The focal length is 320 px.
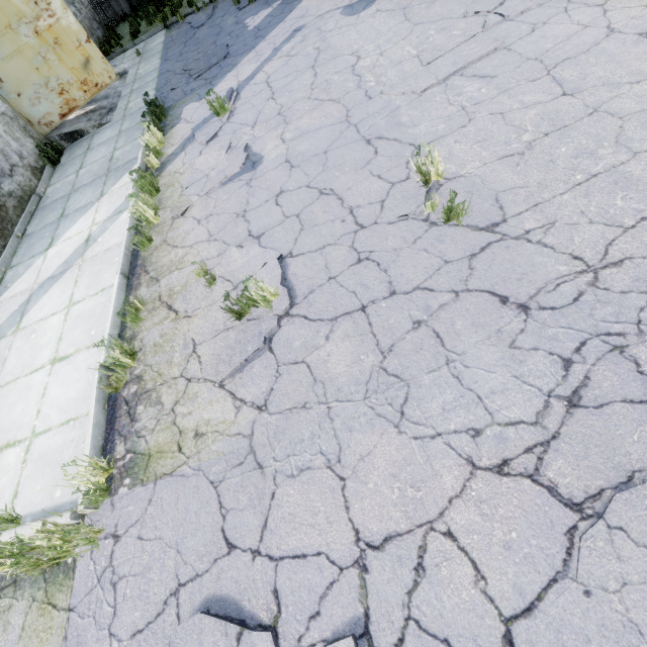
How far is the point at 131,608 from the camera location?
7.97ft

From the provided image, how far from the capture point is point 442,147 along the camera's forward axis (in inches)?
155

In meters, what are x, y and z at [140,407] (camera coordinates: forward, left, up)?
(3.41, 1.93, -0.89)

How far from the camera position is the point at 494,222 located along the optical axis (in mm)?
3131

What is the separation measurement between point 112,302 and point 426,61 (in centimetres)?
588

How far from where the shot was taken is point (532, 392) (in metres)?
2.29

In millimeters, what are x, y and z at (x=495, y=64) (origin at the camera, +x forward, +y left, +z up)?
(4465, -2379, 3579)

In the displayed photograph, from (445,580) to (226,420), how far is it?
2038 mm

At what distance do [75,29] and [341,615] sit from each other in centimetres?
1350

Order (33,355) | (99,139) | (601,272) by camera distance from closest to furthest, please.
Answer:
1. (601,272)
2. (33,355)
3. (99,139)

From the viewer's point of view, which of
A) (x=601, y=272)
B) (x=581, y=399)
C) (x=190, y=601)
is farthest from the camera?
(x=601, y=272)

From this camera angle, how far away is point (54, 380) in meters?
4.10

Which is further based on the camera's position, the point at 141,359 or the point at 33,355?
the point at 33,355

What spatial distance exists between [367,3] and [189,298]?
319 inches

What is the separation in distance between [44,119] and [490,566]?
1320 centimetres

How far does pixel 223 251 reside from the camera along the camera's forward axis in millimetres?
4320

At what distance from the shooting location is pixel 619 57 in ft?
12.3

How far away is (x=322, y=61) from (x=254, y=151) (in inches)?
109

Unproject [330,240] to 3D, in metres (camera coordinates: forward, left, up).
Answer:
(3.76, -0.08, 0.97)

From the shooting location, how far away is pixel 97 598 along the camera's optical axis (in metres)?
2.55

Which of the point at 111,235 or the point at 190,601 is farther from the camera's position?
the point at 111,235

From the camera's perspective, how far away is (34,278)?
5727mm
